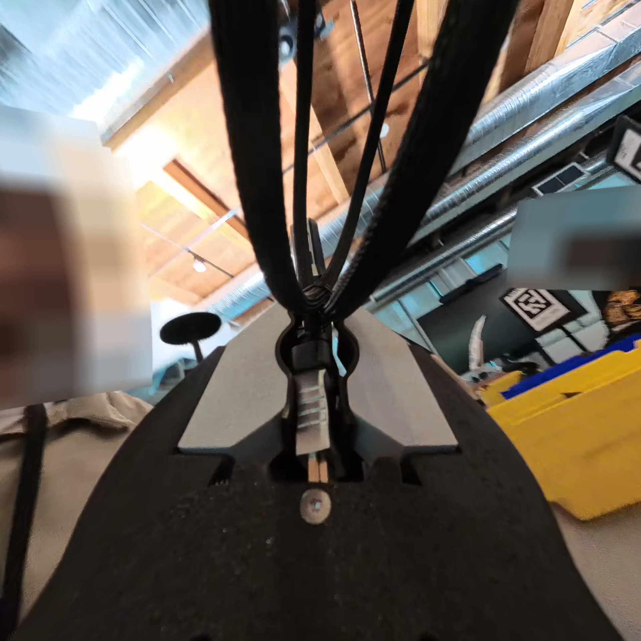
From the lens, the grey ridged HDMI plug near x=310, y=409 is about 8.5 cm away.
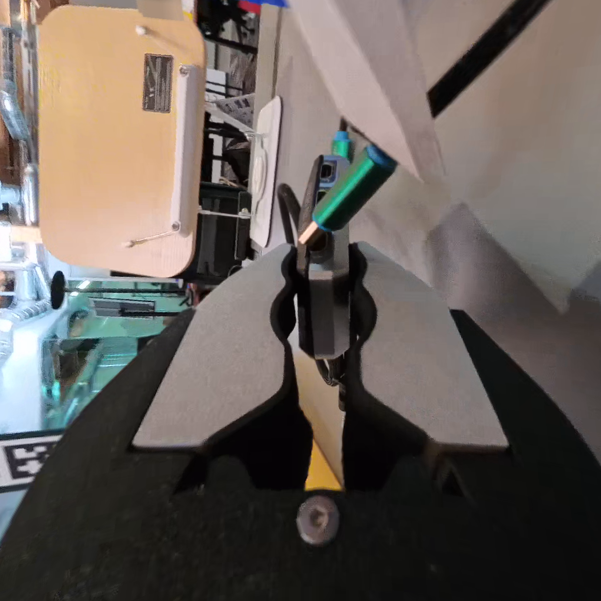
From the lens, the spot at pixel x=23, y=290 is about 510.4 cm away.
